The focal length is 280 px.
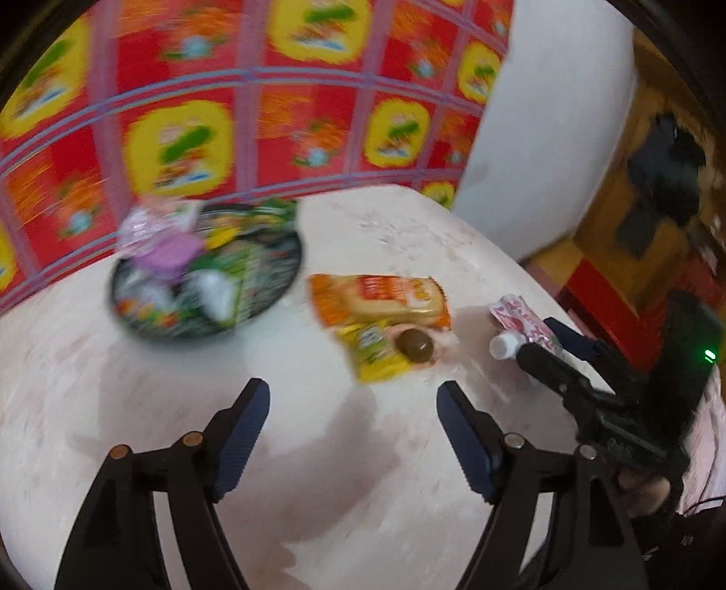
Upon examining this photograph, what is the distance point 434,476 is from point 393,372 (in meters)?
0.071

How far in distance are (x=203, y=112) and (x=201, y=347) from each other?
224 mm

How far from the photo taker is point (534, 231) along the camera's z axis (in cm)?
107.6

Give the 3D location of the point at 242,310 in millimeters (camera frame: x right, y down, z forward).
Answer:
(-66, 1, 160)

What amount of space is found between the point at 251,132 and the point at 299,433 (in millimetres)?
287

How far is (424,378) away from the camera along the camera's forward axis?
18.1cm

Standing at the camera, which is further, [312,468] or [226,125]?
[226,125]

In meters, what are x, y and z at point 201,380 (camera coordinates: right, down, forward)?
(-0.095, 0.045, 0.154)

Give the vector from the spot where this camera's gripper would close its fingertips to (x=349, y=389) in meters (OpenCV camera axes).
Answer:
(-0.001, 0.015, 0.038)

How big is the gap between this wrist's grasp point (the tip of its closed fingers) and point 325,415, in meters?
0.039

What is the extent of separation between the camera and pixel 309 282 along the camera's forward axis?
0.224 metres

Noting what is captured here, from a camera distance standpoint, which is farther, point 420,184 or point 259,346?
point 420,184

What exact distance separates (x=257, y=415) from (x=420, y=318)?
134 millimetres

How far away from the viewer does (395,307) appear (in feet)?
0.632

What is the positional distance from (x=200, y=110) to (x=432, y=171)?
0.393 m

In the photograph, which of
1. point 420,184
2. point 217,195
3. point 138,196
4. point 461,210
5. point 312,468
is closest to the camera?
point 312,468

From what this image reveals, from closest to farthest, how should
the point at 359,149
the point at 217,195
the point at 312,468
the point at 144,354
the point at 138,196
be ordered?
the point at 312,468 → the point at 144,354 → the point at 138,196 → the point at 217,195 → the point at 359,149

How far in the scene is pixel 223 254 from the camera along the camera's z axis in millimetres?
168

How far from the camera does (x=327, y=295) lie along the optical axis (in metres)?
0.205

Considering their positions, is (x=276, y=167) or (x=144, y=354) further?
(x=276, y=167)

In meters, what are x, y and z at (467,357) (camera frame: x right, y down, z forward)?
(0.088, 0.037, 0.197)

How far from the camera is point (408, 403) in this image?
16.7 cm

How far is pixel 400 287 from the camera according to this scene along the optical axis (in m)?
0.203

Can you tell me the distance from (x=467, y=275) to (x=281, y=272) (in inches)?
6.96

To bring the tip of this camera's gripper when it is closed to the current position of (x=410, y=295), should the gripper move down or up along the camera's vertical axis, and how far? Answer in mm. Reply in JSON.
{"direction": "up", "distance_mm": 45}

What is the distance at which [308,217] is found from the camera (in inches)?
11.42

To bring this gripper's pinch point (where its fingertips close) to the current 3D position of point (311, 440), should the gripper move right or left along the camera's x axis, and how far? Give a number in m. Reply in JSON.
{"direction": "left", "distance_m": 0.022}
